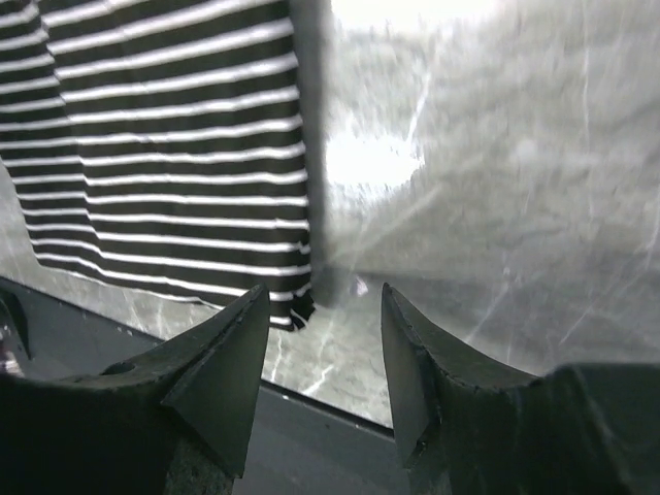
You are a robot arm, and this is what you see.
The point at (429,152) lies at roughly 13.2 cm from the camera.
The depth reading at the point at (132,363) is 8.0 cm.
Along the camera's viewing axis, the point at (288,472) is 24.2 cm out.
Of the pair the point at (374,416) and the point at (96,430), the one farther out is the point at (374,416).
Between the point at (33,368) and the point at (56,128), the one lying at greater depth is the point at (33,368).
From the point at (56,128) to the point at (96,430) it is 21.7 cm.
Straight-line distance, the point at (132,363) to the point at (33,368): 41.5 cm.
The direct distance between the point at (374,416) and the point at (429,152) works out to 12.7 cm.
